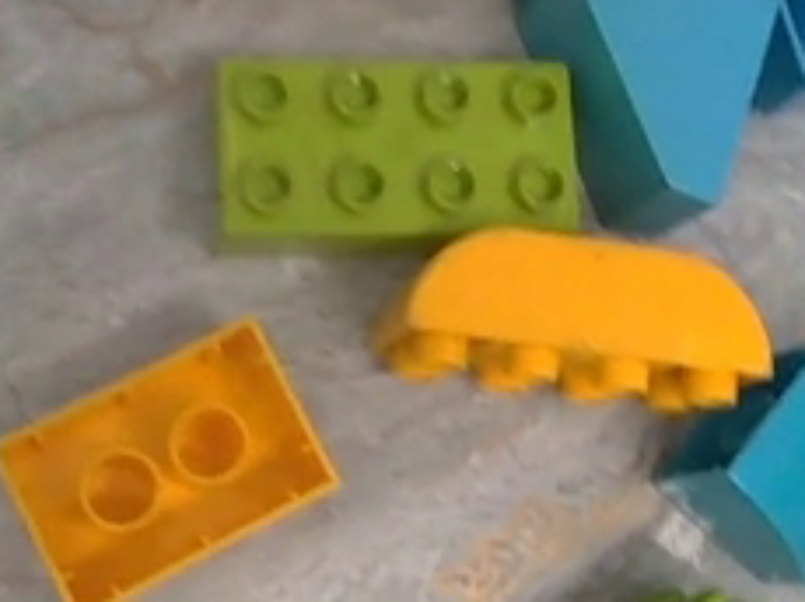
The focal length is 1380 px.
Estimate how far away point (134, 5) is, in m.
0.257
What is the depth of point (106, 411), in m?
0.224
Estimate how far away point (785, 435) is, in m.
0.230
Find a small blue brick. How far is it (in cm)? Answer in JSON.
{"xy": [659, 15], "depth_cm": 23.9}
